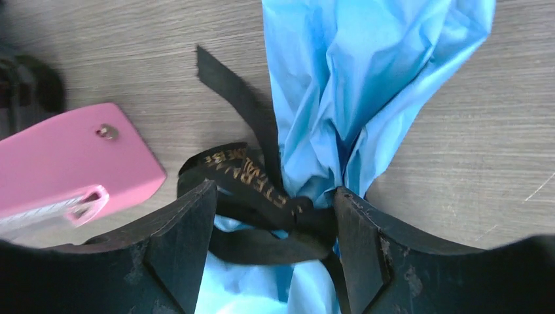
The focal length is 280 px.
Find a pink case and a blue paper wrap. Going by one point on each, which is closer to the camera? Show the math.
Pink case: at (78, 161), depth ~ 25.1 cm
Blue paper wrap: at (364, 55), depth ~ 12.7 cm
Depths: 12.7 < 25.1
Answer: blue paper wrap
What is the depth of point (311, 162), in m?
0.15
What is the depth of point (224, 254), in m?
0.18
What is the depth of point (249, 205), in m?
0.16
